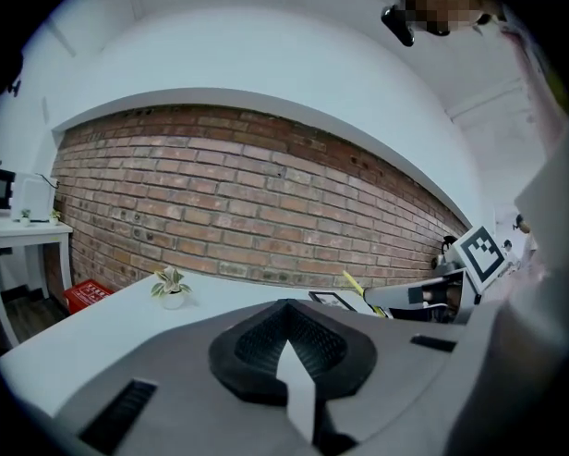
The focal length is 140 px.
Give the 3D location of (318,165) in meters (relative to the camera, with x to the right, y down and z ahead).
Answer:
(0.146, -0.272, 0.563)

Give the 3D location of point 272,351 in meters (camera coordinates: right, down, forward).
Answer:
(-0.009, 0.090, 0.081)

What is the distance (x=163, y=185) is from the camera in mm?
438

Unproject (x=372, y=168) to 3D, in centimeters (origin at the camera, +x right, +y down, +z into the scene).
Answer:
(46.1, -30.8, 62.4)

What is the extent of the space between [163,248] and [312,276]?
24.06 inches

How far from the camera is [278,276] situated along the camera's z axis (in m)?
0.529

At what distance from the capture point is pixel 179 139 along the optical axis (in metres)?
0.445

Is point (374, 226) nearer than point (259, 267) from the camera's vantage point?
No

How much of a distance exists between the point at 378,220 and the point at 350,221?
0.180m

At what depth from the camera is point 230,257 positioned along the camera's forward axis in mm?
493

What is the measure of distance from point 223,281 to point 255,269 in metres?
0.128

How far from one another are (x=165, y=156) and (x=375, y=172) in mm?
991

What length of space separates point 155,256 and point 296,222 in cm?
59.0

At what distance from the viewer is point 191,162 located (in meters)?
0.461

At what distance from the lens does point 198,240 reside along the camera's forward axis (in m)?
0.471

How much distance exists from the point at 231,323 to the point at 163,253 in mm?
576

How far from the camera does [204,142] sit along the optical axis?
0.469 meters

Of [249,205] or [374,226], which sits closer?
[249,205]

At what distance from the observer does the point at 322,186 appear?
0.566m

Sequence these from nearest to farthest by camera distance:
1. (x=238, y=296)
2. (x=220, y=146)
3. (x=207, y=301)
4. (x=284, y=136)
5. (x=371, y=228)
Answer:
1. (x=207, y=301)
2. (x=238, y=296)
3. (x=220, y=146)
4. (x=284, y=136)
5. (x=371, y=228)

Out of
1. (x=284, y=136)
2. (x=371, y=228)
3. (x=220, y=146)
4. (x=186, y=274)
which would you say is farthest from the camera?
(x=371, y=228)

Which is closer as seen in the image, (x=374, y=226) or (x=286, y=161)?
(x=286, y=161)

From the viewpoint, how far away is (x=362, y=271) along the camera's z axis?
1.997ft
